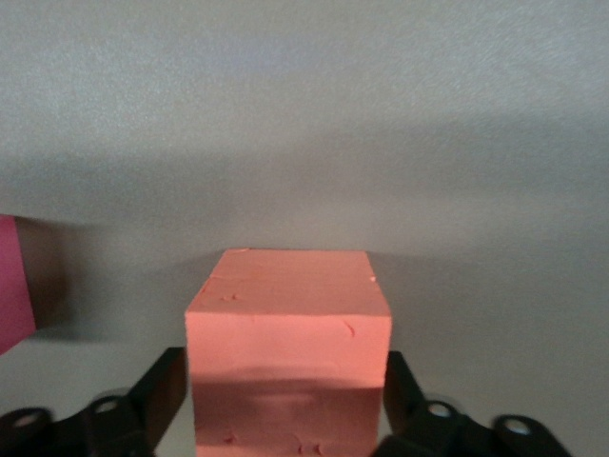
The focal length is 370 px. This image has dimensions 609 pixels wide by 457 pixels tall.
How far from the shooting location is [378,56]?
140 millimetres

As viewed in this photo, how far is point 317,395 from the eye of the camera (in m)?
0.113

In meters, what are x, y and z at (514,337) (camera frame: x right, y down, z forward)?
(0.098, 0.049, 0.173)

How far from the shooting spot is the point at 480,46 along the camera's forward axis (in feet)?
0.453

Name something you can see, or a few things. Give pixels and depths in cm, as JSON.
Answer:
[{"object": "orange cube", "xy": [287, 314], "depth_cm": 10.7}]

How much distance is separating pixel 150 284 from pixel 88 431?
0.082m

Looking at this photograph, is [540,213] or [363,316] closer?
[363,316]

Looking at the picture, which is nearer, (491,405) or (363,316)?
(363,316)

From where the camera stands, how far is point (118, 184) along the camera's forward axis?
158 millimetres

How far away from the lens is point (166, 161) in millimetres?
154

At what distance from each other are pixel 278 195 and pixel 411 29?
0.082m

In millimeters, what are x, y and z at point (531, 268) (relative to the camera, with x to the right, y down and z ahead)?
(100, 16, 163)

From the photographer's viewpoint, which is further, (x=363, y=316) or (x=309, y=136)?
(x=309, y=136)

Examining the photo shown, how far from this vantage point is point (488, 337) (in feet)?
0.568

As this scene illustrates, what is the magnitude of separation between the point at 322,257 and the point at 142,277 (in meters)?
0.084

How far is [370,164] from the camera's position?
5.98 inches

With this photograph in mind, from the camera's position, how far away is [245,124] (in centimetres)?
14.9

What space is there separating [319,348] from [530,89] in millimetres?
127
